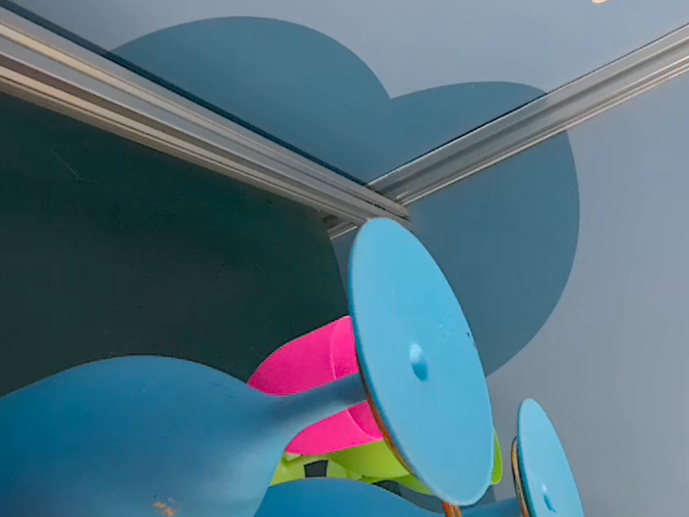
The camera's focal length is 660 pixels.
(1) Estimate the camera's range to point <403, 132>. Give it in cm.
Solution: About 77.8 cm
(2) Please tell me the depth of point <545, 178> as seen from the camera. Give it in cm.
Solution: About 79.3 cm
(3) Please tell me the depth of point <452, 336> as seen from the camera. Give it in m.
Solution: About 0.196 m
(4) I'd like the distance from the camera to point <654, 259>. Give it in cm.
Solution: About 72.1 cm
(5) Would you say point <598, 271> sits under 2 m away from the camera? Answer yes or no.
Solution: Yes
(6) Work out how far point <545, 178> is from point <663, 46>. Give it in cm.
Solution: About 18.4 cm
